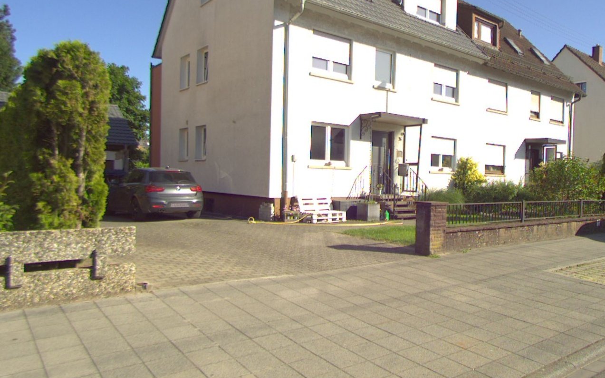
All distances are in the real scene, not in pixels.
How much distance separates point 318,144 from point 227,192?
389 centimetres

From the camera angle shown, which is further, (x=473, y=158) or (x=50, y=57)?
(x=473, y=158)

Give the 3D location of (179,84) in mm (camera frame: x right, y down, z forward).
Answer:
(-4721, -3880, 18876)

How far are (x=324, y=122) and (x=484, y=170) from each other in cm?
846

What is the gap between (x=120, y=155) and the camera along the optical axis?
24.8 m

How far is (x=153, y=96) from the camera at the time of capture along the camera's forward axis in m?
23.7

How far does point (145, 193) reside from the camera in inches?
502

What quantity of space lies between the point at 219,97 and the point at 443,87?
834 cm

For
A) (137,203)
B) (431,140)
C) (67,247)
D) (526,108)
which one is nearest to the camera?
(67,247)

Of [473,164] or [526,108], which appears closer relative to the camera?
[473,164]

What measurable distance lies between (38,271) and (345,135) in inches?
412

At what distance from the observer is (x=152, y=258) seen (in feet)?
24.5

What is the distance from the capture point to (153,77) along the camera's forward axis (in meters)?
23.7

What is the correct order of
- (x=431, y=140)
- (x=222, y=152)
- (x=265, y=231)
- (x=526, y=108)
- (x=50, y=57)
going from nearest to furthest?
(x=50, y=57) < (x=265, y=231) < (x=222, y=152) < (x=431, y=140) < (x=526, y=108)

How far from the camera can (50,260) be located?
521cm

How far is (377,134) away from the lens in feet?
52.1

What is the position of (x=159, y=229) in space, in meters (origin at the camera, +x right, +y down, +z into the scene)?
(-3.12, 0.87, 10.80)

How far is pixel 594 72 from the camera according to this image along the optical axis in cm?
3094

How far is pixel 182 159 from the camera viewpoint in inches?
733

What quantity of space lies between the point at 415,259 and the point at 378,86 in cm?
895

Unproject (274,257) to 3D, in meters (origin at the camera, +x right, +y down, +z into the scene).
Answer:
(-0.45, 1.08, 7.77)

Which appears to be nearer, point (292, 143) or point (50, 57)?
point (50, 57)

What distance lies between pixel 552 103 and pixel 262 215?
16.7m
